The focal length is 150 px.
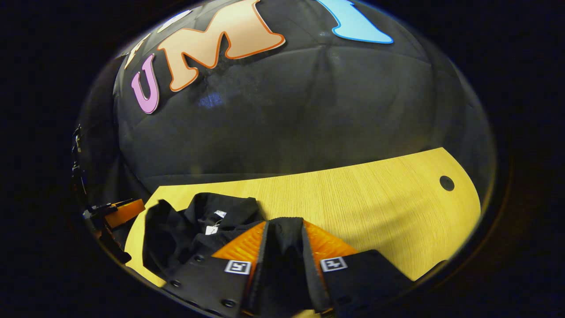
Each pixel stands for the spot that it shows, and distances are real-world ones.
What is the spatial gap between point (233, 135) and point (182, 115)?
0.664ft

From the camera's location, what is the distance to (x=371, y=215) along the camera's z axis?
0.19 m

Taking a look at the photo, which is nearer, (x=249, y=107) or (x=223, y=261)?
(x=223, y=261)

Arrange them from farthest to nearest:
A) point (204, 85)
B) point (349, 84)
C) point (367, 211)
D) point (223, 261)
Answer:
point (204, 85), point (349, 84), point (367, 211), point (223, 261)

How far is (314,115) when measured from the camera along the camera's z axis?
29.4 cm

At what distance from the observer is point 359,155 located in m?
0.32

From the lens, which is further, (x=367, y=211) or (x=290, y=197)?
(x=290, y=197)

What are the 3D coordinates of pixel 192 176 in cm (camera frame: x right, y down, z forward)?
(-35.2, 1.8, 51.0)

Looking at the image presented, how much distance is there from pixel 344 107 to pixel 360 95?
5.2 cm

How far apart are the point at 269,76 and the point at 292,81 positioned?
0.05 meters

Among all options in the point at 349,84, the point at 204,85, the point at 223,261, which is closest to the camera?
the point at 223,261

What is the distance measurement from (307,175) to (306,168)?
0.07m

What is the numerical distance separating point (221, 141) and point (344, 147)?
329 mm

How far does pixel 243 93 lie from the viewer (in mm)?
290

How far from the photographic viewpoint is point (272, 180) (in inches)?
12.96

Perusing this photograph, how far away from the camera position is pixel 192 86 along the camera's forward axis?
0.28m

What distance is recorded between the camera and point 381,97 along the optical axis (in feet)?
0.72

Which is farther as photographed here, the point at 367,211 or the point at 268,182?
the point at 268,182

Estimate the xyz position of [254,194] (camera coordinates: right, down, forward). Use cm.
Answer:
(-5.5, 5.1, 30.7)

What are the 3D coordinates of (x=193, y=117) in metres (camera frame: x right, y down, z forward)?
(-0.256, -0.187, 0.349)

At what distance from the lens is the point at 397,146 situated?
10.91 inches

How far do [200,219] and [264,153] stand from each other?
248 mm

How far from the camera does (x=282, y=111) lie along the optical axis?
11.99 inches
